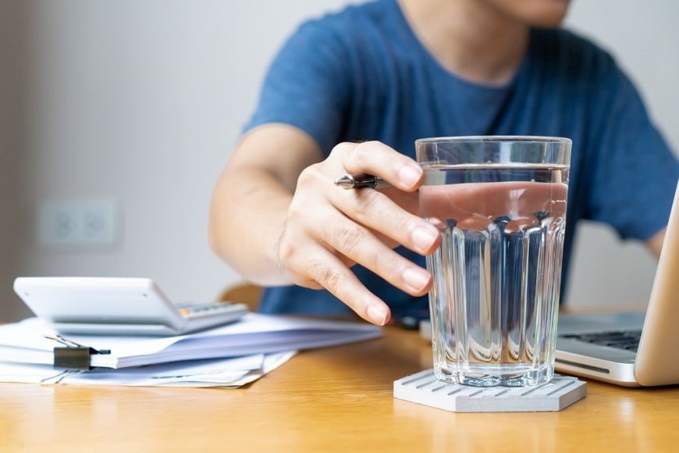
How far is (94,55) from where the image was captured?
1769 millimetres

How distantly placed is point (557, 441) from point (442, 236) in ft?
0.53

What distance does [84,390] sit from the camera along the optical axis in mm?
576

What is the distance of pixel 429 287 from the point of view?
1.68 feet

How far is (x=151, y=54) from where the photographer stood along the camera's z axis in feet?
5.85

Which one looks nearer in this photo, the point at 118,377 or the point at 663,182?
the point at 118,377

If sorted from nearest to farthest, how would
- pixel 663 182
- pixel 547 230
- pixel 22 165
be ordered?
pixel 547 230, pixel 663 182, pixel 22 165

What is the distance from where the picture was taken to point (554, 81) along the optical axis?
146 centimetres

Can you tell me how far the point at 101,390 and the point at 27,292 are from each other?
148mm

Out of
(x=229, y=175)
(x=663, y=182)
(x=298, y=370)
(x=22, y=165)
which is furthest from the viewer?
(x=22, y=165)

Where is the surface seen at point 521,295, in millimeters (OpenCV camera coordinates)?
(128, 48, 530)

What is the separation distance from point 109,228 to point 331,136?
0.81 metres

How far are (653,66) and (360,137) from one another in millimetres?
1019

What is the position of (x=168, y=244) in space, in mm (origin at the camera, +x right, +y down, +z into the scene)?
(-408, 42, 1802)

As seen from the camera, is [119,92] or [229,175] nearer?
[229,175]

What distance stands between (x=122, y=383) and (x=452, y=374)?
10.2 inches

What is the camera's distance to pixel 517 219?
0.52 meters

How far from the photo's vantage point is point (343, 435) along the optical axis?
0.45m

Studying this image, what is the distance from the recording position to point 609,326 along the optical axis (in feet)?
2.71

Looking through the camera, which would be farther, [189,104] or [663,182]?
[189,104]

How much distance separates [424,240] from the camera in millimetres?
503

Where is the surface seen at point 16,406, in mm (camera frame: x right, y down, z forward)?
(-223, 125, 523)

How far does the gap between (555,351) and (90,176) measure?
1416 mm
